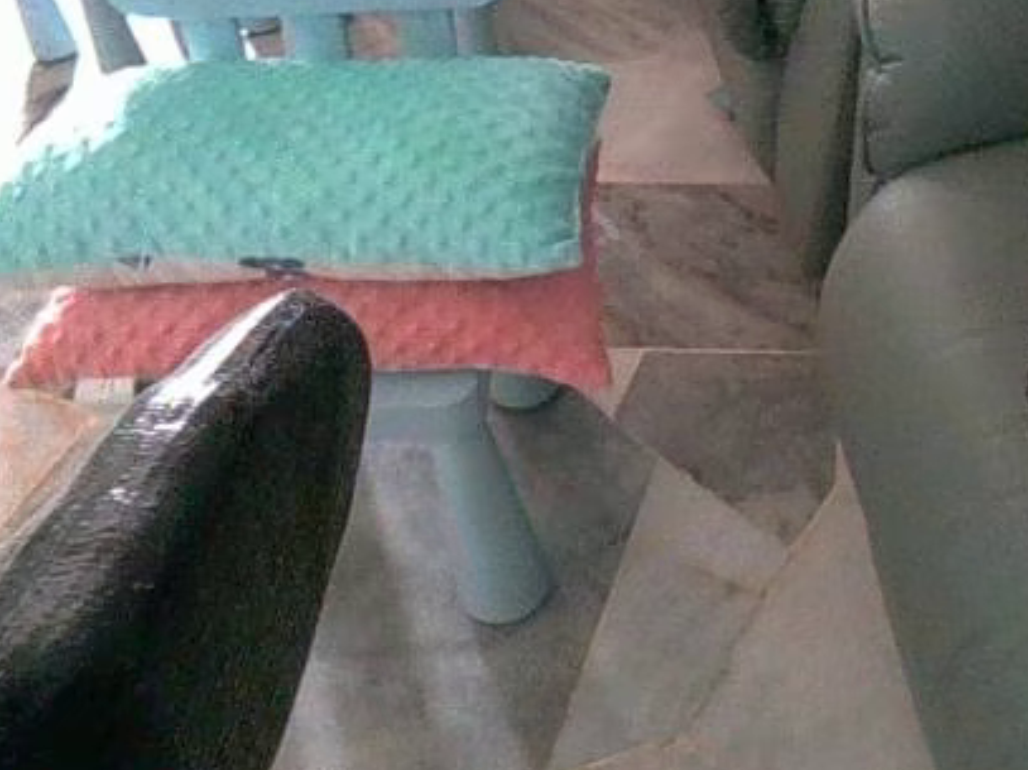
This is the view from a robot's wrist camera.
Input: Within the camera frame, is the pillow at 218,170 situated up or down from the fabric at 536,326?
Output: up
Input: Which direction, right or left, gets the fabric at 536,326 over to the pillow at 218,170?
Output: left
